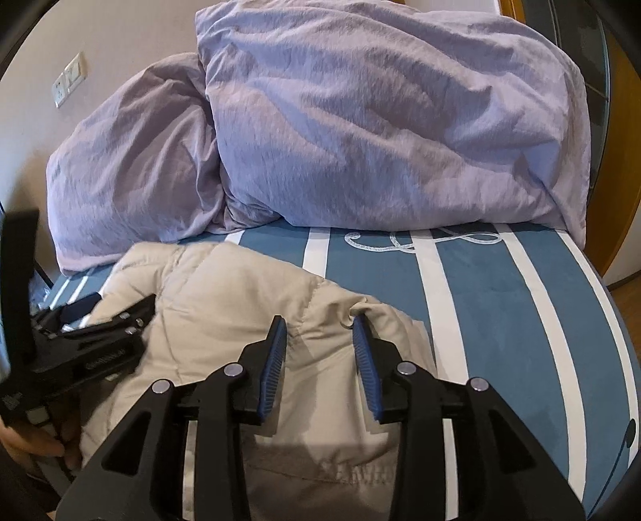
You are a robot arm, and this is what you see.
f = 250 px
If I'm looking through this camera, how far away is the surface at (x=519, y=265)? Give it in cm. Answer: Roughly 22.8 centimeters
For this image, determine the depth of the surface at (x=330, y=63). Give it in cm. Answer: Roughly 19.5 centimeters
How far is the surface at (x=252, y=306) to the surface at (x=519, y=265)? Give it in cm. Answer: Roughly 29.7 centimeters
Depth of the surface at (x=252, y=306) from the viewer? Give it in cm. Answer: Roughly 13.4 centimeters
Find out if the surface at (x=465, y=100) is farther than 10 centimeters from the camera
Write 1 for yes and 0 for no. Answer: 1
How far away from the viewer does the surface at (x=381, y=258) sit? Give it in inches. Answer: Roughly 10.9 inches
